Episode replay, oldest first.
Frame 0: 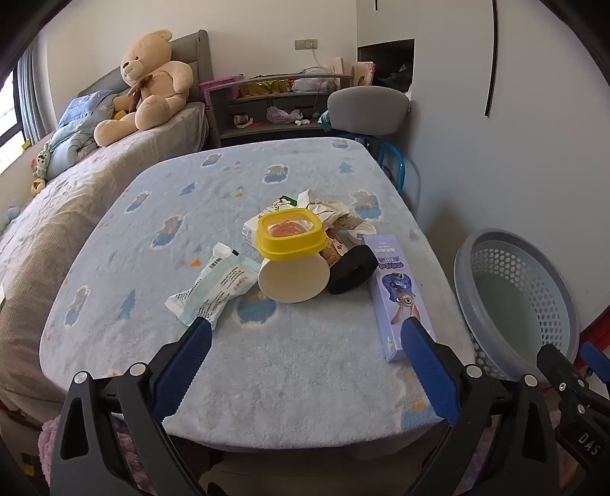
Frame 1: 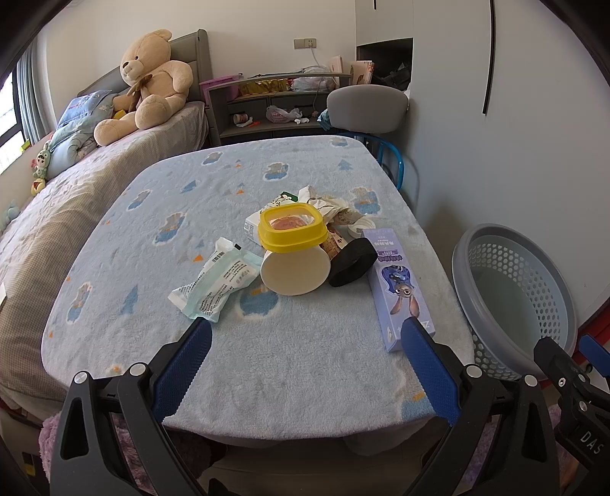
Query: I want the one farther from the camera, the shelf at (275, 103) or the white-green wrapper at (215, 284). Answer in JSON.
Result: {"estimate": "shelf"}
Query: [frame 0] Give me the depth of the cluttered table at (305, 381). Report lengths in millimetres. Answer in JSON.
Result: {"estimate_mm": 198}
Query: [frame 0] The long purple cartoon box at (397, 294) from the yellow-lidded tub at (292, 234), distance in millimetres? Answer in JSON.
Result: {"estimate_mm": 120}
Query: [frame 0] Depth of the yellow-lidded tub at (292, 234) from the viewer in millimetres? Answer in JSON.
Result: {"estimate_mm": 221}
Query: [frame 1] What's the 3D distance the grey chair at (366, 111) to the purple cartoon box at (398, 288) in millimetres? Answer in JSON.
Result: {"estimate_mm": 879}
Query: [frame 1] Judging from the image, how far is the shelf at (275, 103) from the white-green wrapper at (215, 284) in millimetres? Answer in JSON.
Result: {"estimate_mm": 1532}
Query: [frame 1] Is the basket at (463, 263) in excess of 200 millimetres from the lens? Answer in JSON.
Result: {"estimate": true}
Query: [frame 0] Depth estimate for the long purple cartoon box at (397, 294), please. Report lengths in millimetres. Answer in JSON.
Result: {"estimate_mm": 222}
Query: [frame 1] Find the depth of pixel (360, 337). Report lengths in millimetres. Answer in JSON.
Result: {"estimate_mm": 227}
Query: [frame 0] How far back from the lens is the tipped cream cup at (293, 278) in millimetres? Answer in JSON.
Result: {"estimate_mm": 234}
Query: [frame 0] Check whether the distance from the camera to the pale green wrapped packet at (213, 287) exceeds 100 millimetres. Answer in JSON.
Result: {"estimate": true}
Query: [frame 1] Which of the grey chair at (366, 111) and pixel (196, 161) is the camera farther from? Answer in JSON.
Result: {"estimate": "grey chair at (366, 111)"}
